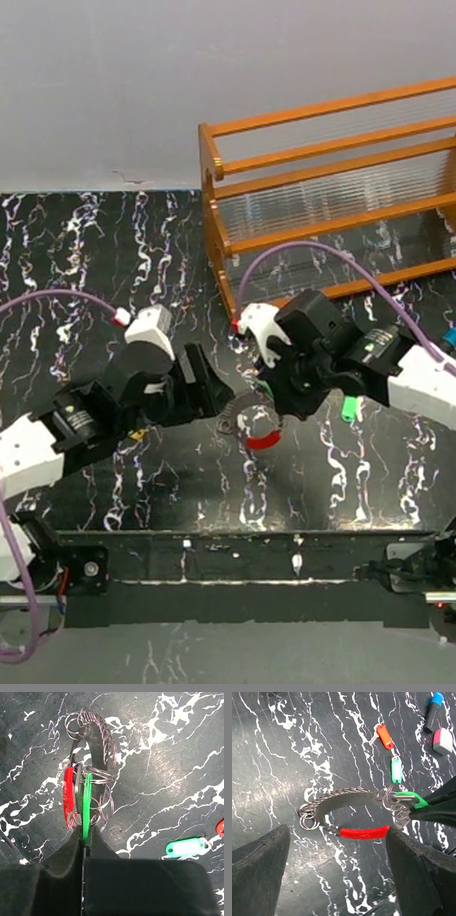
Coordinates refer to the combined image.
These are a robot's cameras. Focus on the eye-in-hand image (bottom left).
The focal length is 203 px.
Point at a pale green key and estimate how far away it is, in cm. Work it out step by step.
Pixel: (186, 847)
Opposite edges: (165, 850), (207, 844)
Span in pixels = sqrt((207 - 165)^2 + (850 - 844)^2) = 42 px
Real span: about 5.5 cm
Depth = focal length * real span / span in pixels = 203 * 5.5 / 42 = 26.6 cm
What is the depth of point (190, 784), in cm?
24.4
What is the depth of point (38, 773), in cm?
25.5
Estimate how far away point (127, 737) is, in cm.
23.4
